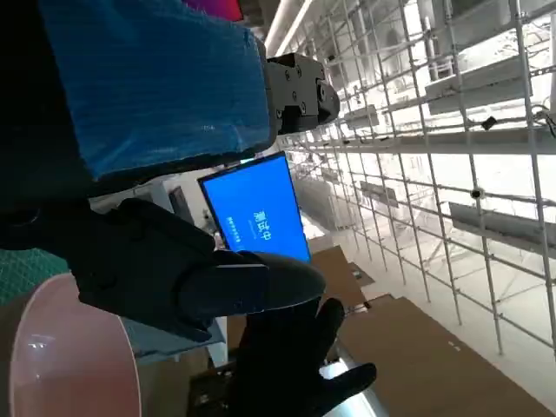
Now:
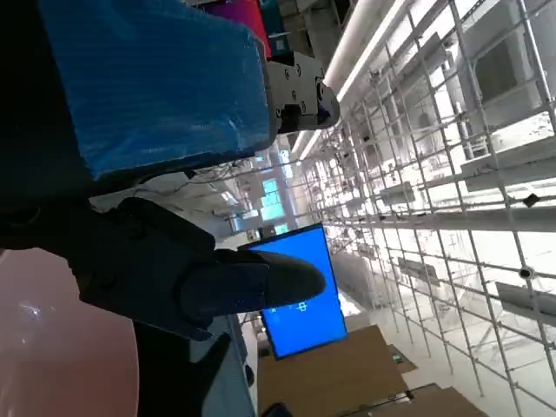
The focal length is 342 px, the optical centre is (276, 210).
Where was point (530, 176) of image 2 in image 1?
[490, 98]
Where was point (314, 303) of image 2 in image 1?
[277, 229]
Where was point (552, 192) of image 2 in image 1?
[509, 114]
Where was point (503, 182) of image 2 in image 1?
[464, 105]
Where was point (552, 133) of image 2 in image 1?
[516, 52]
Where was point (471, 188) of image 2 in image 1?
[433, 110]
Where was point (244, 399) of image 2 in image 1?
[213, 326]
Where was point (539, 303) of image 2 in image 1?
[485, 220]
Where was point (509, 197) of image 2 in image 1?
[469, 120]
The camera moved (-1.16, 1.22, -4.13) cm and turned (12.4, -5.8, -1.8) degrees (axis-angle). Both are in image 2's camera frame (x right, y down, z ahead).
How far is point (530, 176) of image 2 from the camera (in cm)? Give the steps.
In image 1: (490, 98)
Lens distortion: small
Without the rotation = (490, 98) rotated by (-12.4, 5.8, 1.8) degrees = (533, 178)
Shift in x = 533 - 530 = 3 px, too small to triangulate
Depth ~ 274.5 cm
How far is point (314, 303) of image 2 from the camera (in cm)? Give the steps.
In image 1: (277, 229)
Lens distortion: small
Without the rotation = (277, 229) rotated by (-12.4, 5.8, 1.8) degrees = (311, 306)
Shift in x = 311 - 314 = -3 px, too small to triangulate
Depth ~ 141.7 cm
